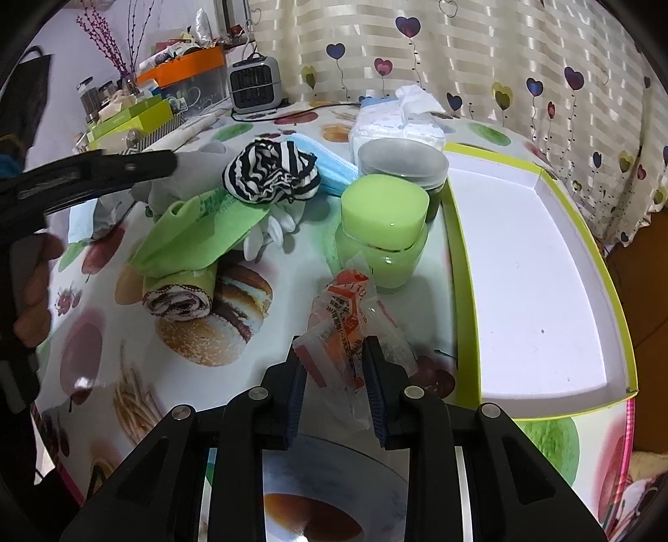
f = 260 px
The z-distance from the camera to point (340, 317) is 11.4 cm.
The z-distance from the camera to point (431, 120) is 18.7 cm.
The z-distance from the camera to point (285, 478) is 10.2 cm.
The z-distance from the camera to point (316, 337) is 10.4 cm.
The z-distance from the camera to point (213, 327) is 15.9 cm.
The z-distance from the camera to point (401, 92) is 25.2 cm.
